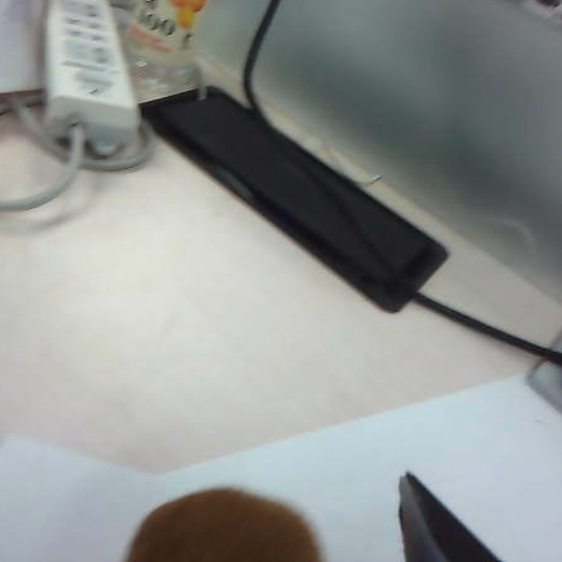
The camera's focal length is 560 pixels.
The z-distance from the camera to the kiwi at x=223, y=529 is 14.8 centimeters.
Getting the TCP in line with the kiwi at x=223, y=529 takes 0.6 centimeters right and 5.5 centimeters down.
